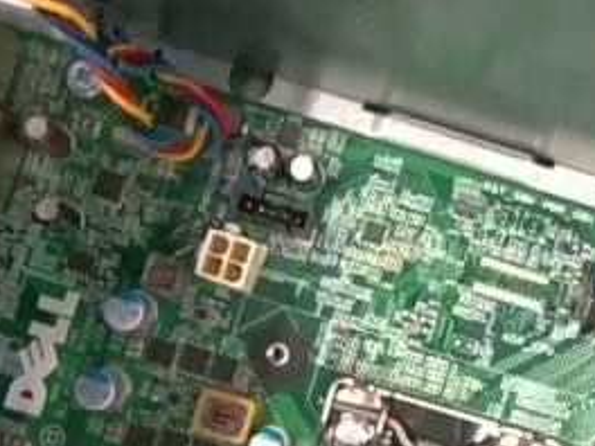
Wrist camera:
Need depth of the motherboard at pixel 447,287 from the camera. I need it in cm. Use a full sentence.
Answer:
Along the camera's viewing axis, the motherboard at pixel 447,287 is 18.8 centimetres out.
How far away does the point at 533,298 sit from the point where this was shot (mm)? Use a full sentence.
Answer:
The range from the camera to the point at 533,298 is 186 millimetres.
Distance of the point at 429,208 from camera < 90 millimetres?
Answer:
no
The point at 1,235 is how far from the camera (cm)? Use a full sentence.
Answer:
The range from the camera to the point at 1,235 is 20.0 centimetres.
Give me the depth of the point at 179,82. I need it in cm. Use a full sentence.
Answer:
From where the picture was taken, the point at 179,82 is about 17.2 centimetres away.
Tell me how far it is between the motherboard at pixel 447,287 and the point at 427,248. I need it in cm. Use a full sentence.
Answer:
The vector from the motherboard at pixel 447,287 to the point at 427,248 has a length of 0.9 centimetres.
